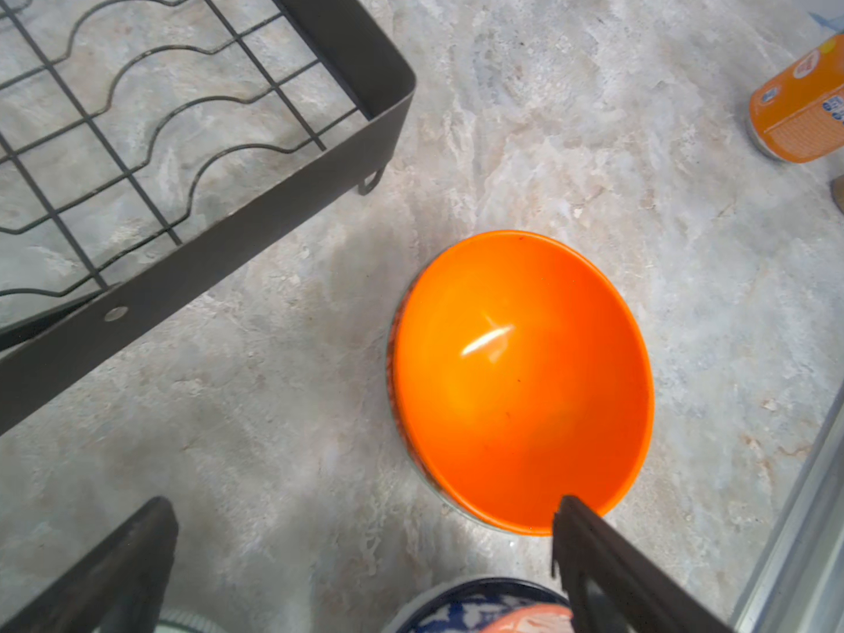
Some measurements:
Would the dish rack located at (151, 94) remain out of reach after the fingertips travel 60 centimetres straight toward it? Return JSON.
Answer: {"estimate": false}
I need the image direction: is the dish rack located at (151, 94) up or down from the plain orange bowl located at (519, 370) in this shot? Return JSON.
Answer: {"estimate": "up"}
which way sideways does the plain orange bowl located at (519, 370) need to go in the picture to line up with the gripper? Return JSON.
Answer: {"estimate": "left"}
